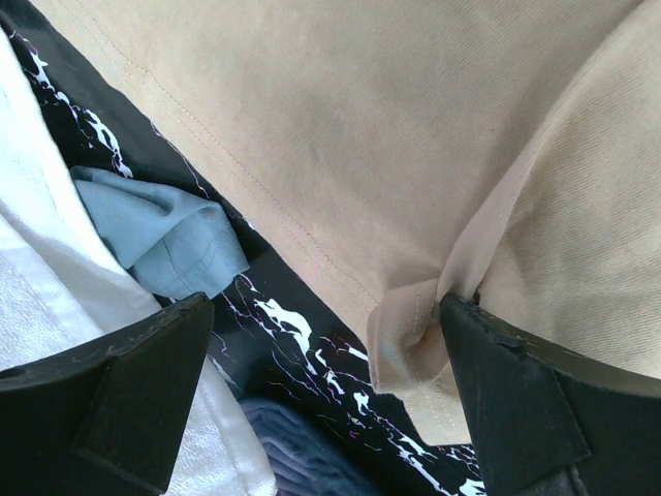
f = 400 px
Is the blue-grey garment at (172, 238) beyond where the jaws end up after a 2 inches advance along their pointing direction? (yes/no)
Yes
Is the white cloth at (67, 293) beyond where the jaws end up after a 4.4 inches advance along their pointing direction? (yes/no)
No
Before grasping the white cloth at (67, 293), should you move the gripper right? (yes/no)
No
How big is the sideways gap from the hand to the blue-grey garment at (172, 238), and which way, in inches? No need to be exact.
left: 4
